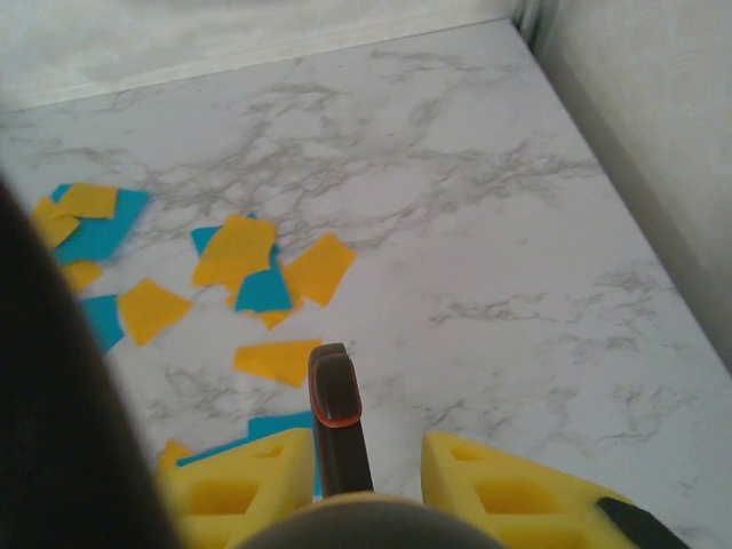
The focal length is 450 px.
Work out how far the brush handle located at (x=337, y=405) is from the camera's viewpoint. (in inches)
6.1 in

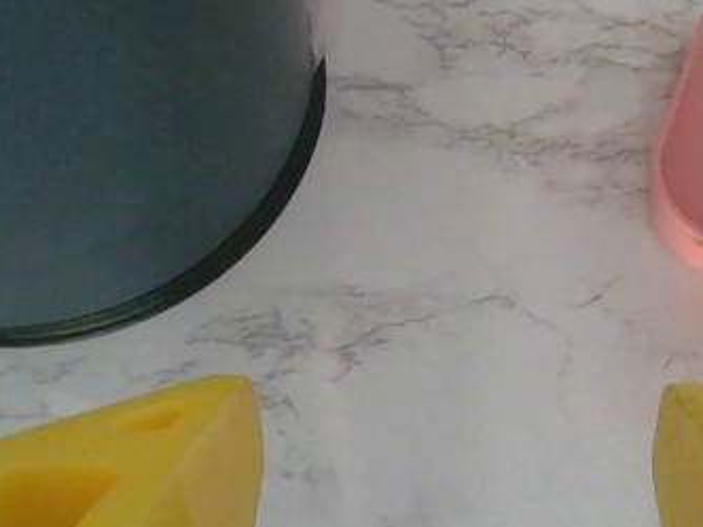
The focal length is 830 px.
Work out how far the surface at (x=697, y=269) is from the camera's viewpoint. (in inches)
13.7 in

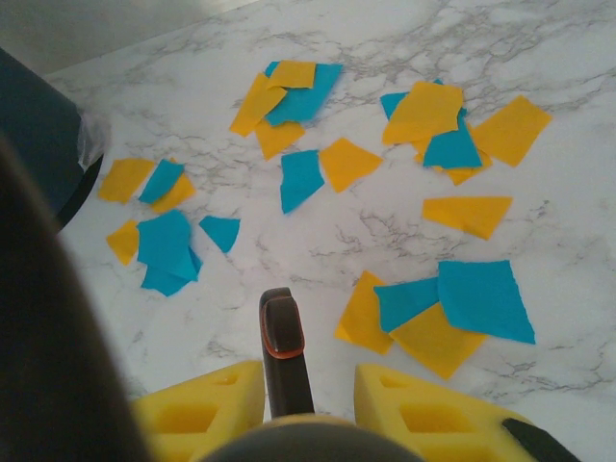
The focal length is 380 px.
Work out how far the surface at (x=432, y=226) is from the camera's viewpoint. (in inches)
12.4 in

